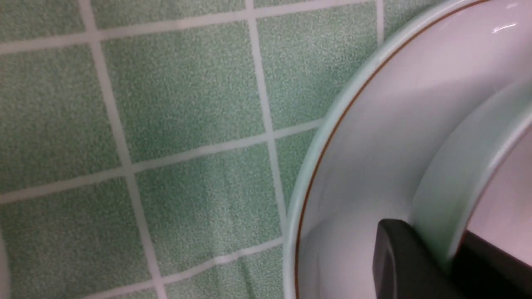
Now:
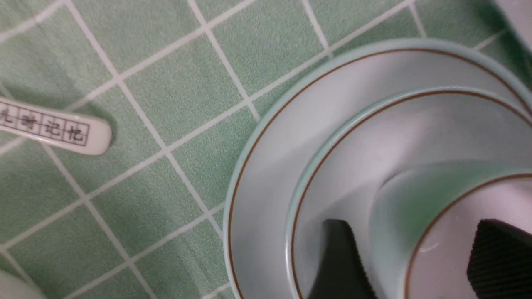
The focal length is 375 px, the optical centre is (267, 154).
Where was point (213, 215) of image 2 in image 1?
[276, 140]
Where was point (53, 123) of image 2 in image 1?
out of view
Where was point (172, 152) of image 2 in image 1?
[261, 20]
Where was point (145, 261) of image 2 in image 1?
[154, 175]
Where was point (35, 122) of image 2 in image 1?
out of view
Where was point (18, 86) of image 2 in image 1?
out of view
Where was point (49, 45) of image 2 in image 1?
out of view
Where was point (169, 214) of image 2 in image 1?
[218, 115]
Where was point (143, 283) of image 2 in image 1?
[137, 208]
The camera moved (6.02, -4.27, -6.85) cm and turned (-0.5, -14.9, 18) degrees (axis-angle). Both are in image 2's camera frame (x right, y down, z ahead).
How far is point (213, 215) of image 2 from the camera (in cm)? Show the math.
Same point in image 1: (276, 140)
Lens distortion: small
With the camera's turn undone = (276, 140) rotated by (0.5, 14.9, -18) degrees = (369, 118)
Disparity in x = 369 - 213 = 156 px
Pixels from centre = 369 - 267 = 102 px
Depth = (focal length * move right - pixels from centre * move ahead) / disparity = (375 * 6.02 - 102 * (-6.85)) / 156 = (2257.5 - (-698.7)) / 156 = 2956.2 / 156 = 18.9 cm
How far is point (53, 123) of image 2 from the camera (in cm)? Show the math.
Same point in image 1: out of view, so can't triangulate
Estimated depth: about 16.3 cm
